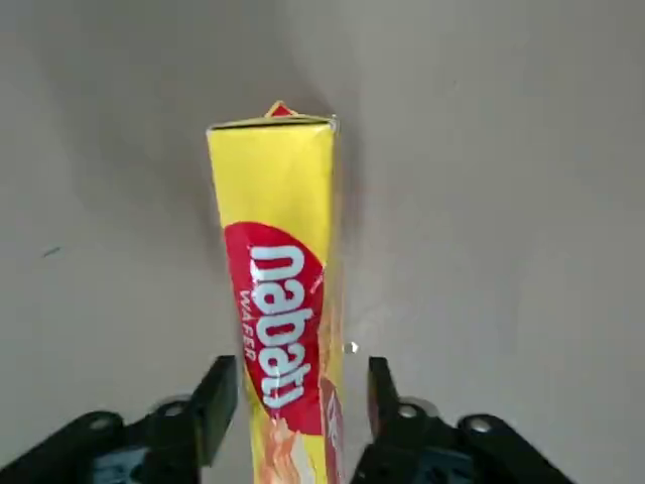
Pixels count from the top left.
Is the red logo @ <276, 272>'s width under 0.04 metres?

yep

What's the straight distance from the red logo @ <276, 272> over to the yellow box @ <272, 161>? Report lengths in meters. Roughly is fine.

0.03 metres

